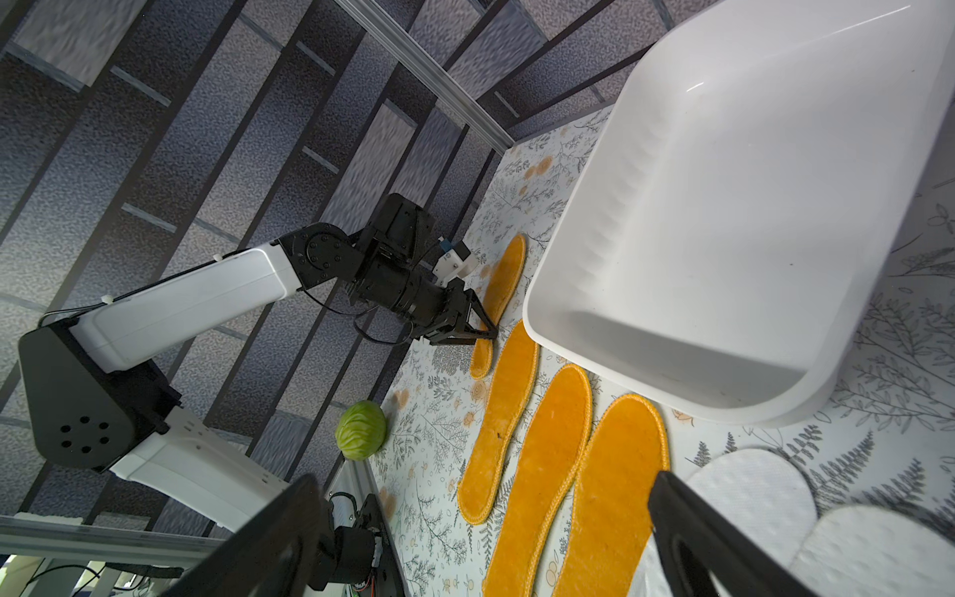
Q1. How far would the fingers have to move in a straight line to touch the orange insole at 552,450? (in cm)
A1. 26.0 cm

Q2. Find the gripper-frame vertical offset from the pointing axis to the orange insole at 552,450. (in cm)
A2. down 18.3 cm

